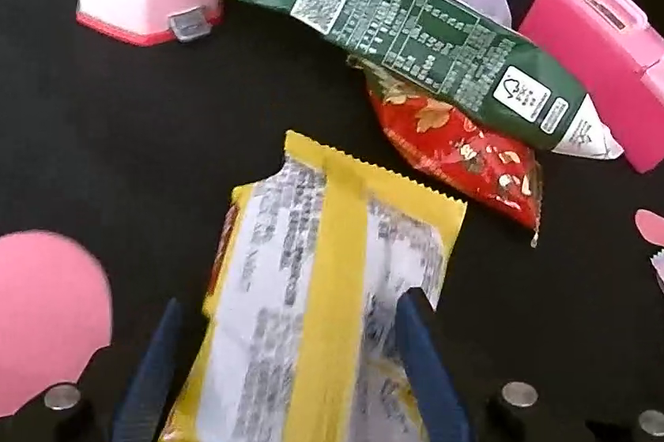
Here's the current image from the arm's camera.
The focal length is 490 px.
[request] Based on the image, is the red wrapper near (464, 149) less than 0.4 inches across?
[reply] no
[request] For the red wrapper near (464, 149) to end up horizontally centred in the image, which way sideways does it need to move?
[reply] left
